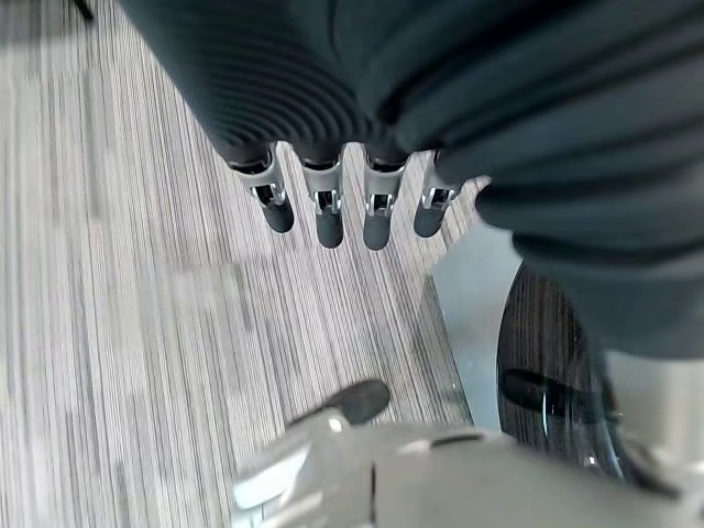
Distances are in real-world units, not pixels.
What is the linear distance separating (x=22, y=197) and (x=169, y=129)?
286mm

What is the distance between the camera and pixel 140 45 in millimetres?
716

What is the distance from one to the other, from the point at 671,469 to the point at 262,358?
0.54 meters

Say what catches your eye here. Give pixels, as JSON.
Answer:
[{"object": "striped floor", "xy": [165, 330]}]

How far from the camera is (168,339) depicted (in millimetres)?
573

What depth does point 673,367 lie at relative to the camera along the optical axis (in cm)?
8.2

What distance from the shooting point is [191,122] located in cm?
67.6

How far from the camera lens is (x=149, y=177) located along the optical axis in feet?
2.10

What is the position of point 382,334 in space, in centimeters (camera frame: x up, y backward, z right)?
(-8.9, -59.1, 3.7)

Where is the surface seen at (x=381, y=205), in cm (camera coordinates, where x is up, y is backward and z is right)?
(3.5, -15.2, 0.9)

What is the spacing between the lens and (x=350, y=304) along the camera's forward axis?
1.966 ft

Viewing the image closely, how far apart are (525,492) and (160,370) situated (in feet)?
1.96

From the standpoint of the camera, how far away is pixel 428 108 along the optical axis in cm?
6.0

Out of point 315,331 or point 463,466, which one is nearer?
point 463,466

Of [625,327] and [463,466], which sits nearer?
[625,327]

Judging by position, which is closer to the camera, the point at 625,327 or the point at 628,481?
the point at 625,327

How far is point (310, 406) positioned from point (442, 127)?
55.4cm

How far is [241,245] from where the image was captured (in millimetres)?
614
